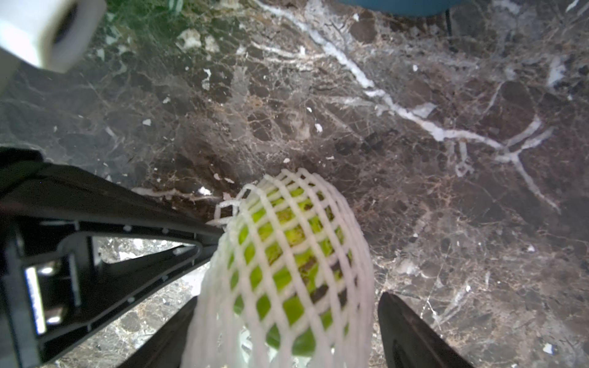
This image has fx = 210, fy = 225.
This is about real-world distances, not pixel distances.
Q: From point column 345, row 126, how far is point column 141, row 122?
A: The distance is about 14.0 centimeters.
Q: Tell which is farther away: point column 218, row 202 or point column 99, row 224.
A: point column 218, row 202
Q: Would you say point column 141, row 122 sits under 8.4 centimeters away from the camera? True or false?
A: False
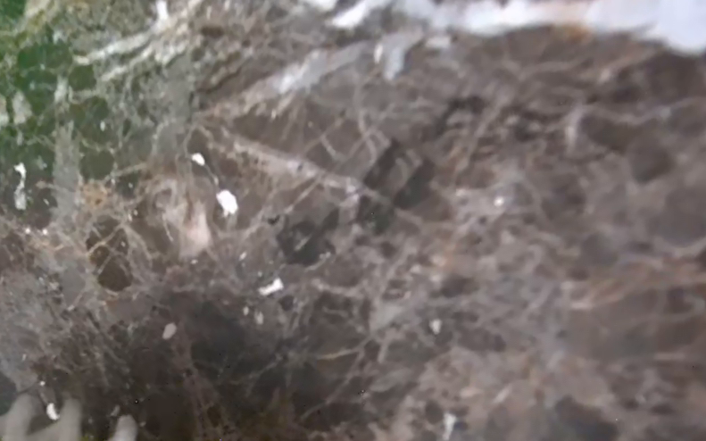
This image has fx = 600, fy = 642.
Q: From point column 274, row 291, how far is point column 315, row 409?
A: The distance is about 2.2 centimeters.
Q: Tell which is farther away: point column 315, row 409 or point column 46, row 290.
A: point column 46, row 290
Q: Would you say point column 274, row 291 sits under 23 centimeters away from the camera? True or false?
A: True
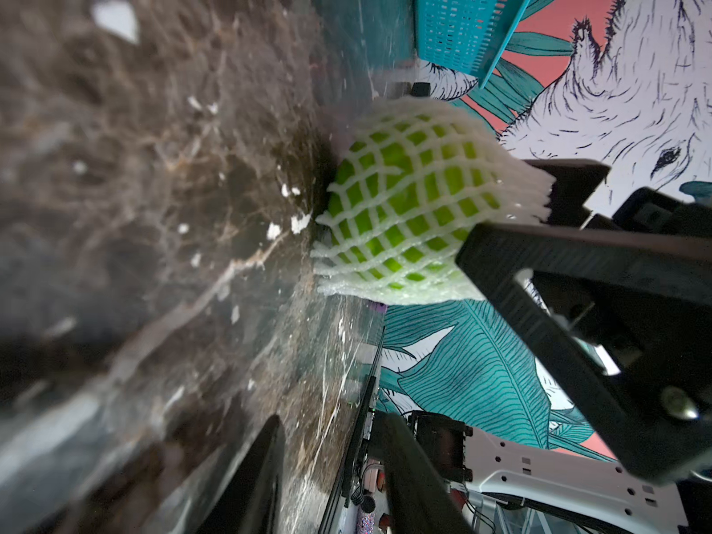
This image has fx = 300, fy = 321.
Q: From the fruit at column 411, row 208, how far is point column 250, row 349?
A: The distance is about 6.9 centimeters.
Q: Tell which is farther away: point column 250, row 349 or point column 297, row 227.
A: point column 297, row 227
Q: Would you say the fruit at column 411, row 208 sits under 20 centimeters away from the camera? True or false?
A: True
